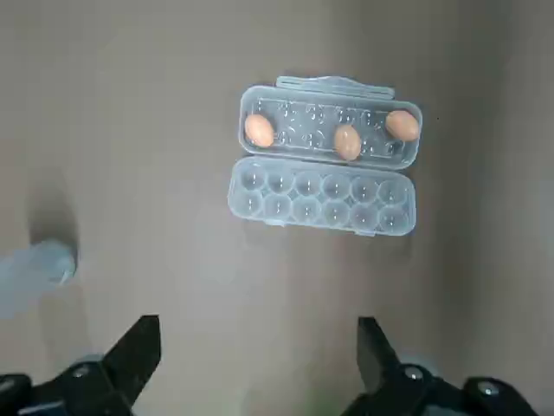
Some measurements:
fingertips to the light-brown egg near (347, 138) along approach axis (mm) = 410
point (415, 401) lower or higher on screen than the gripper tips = lower
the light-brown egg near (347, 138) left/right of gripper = right
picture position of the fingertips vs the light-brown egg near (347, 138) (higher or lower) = lower
